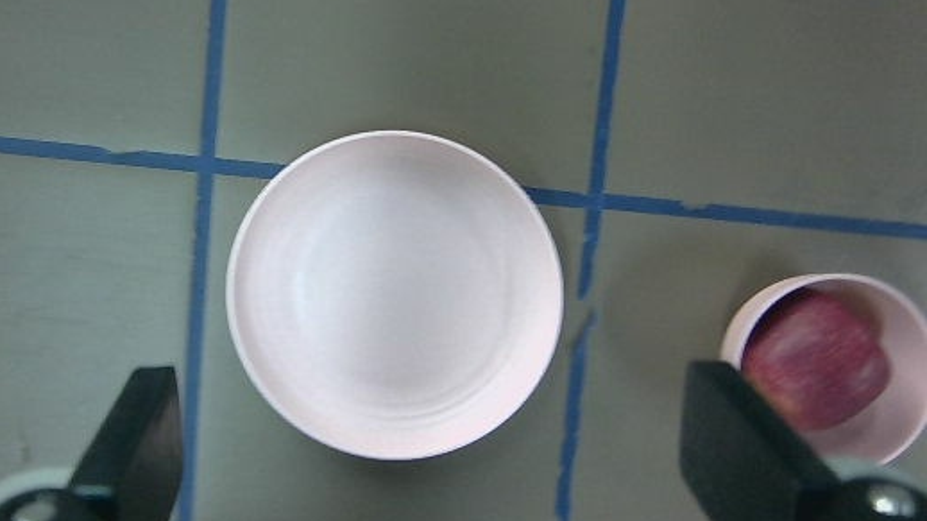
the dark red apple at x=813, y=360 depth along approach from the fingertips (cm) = 30.1
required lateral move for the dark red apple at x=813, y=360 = right
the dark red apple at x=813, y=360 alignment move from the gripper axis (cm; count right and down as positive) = (23.4, 12.5)
